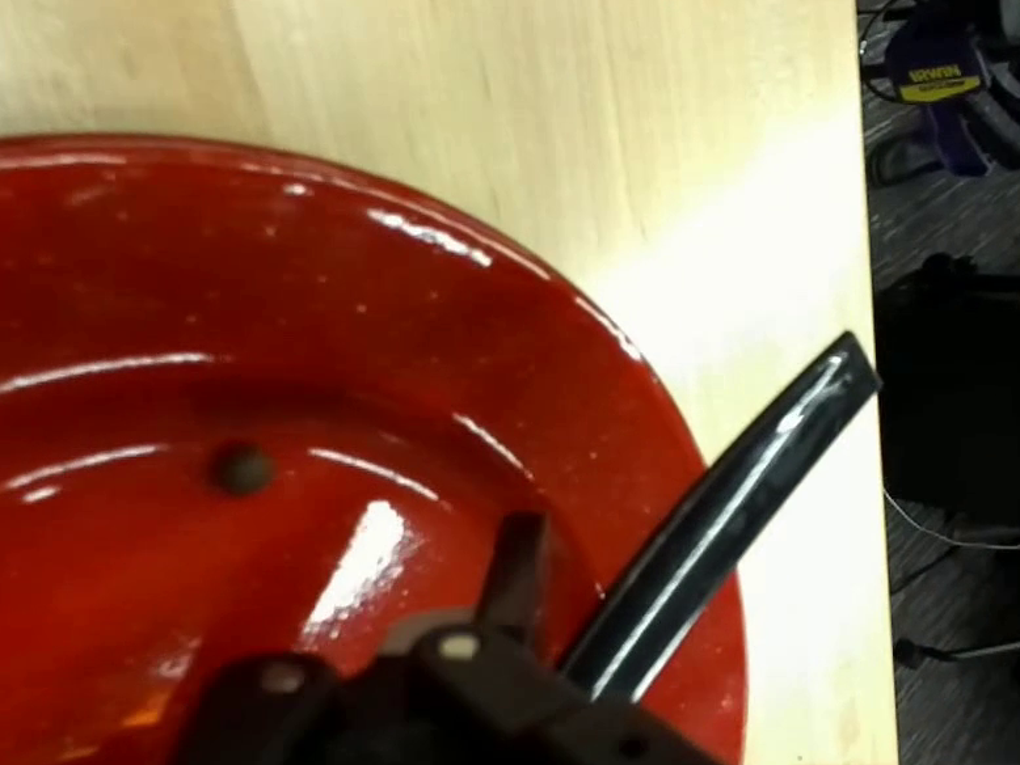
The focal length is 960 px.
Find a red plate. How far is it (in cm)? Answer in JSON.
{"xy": [196, 278], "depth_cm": 14.5}
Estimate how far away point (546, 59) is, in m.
0.204
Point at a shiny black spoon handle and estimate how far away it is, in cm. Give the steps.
Location: (720, 537)
Opposite edges: (690, 491), (754, 541)
Apparent size = sqrt((754 - 690)**2 + (541 - 491)**2) = 81 px
Actual size ~ 1.4 cm
Distance from the camera = focal length * actual size / apparent size = 960 * 1.4 / 81 = 16.6 cm
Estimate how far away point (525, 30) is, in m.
0.199
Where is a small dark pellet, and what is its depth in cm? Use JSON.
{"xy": [241, 469], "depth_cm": 16.9}
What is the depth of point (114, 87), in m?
0.151
